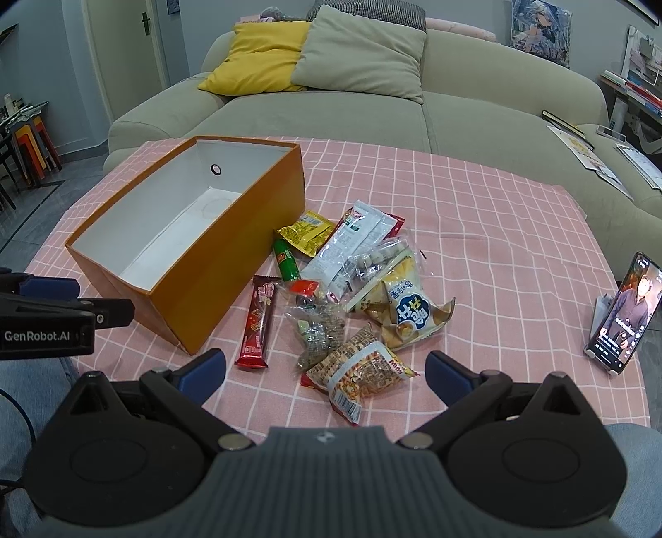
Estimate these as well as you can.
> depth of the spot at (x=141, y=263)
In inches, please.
Roughly 17.1 inches
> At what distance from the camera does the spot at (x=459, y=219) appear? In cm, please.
Roughly 47.4 centimetres
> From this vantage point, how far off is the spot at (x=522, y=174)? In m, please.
Roughly 0.597 metres
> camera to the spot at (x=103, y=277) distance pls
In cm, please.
Roughly 28.9 centimetres
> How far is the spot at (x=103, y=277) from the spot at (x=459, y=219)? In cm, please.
Roughly 51.8 centimetres
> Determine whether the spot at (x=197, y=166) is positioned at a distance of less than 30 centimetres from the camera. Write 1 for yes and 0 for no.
0
